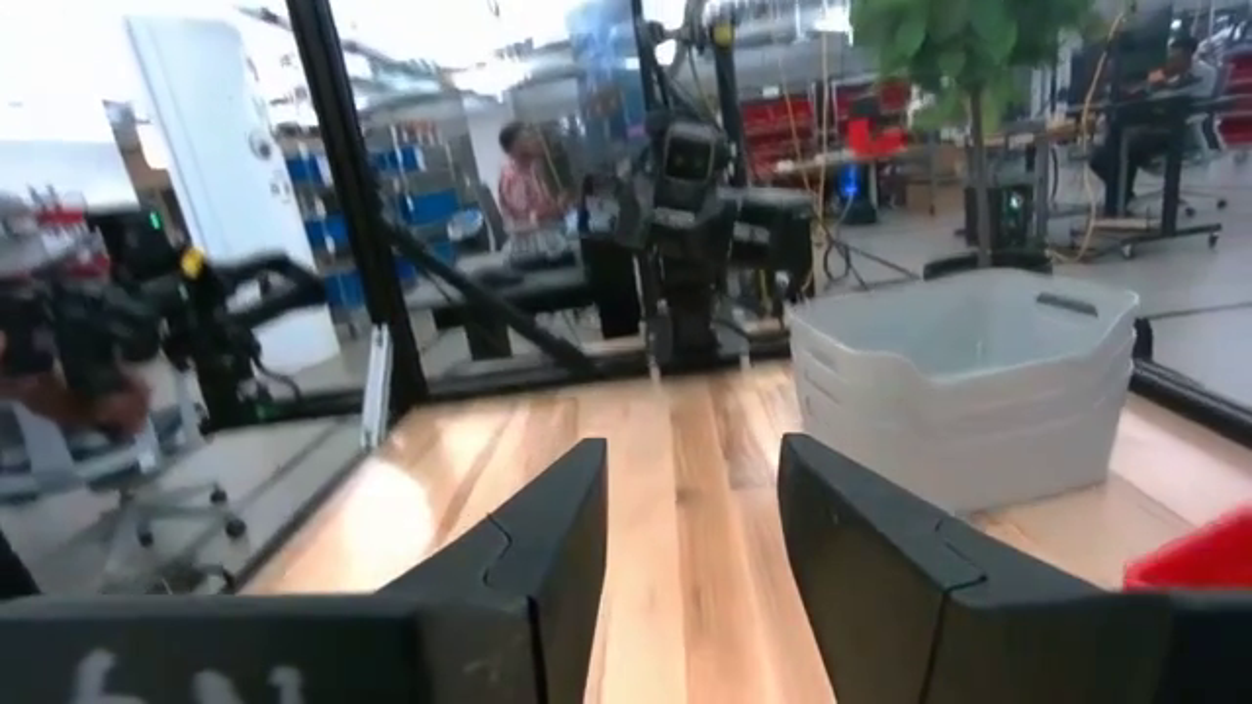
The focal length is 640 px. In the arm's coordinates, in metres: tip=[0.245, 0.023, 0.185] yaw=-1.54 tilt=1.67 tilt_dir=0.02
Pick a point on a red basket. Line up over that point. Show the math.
Red basket: at (1202, 560)
Going straight down, the gripper lands: below the picture
Gap right in the picture: about 0.197 m
Gap up in the picture: about 0.116 m
Picture right, in the arm's axes = (cos(yaw), sin(yaw)) = (cos(-1.54), sin(-1.54)) = (0.031, -1.000)
Picture up, in the arm's axes = (-sin(yaw), cos(yaw)) = (1.000, 0.031)
Move = gap right * picture right + gap up * picture up = 0.197 * (0.031, -1.000) + 0.116 * (1.000, 0.031) = (0.122, -0.193) m
Target = tip + move = (0.245, 0.023) + (0.122, -0.193) = (0.367, -0.170) m
Distance to move = sqrt(0.122^2 + (-0.193)^2) = 0.228 m
Lined up to begin with (within 0.02 m)? 0.228 >= 0.02, so no
